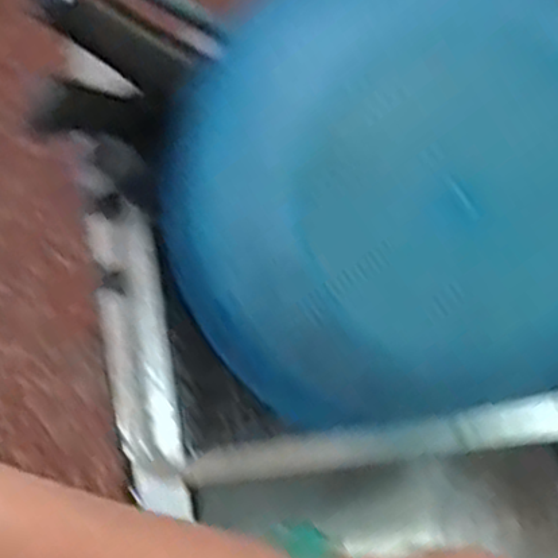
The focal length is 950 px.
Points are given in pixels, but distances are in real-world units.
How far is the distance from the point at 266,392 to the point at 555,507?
28.2 centimetres

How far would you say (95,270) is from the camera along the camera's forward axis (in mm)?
496

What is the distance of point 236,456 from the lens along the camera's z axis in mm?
470

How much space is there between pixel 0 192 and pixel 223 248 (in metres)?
0.131

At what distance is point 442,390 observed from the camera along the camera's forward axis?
18.65 inches

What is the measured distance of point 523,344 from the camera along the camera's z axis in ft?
1.552

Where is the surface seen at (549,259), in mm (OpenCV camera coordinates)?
(126, -8, 457)

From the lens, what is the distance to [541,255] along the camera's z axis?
45.4 cm

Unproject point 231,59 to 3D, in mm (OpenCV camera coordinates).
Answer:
(-23, -103, 471)

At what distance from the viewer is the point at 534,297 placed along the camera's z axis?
46.3 centimetres

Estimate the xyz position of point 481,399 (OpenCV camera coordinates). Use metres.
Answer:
(0.103, 0.062, 0.483)

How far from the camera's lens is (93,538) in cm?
26.0

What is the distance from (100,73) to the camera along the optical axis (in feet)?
1.773

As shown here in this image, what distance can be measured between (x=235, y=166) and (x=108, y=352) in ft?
0.375

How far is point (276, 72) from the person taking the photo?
44.9 cm
